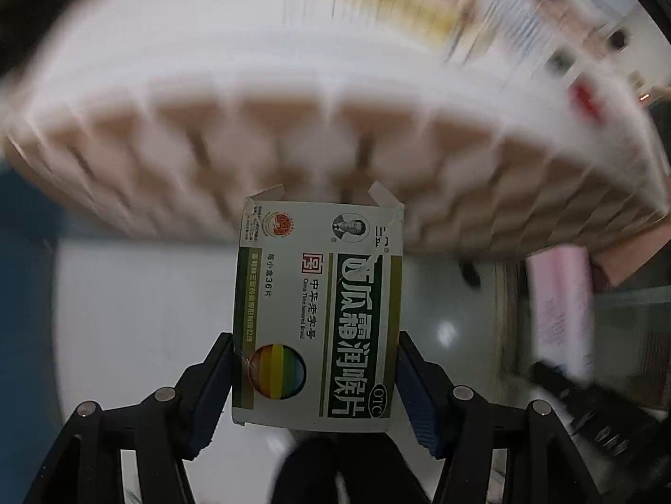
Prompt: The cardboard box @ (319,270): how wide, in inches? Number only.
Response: 2.5

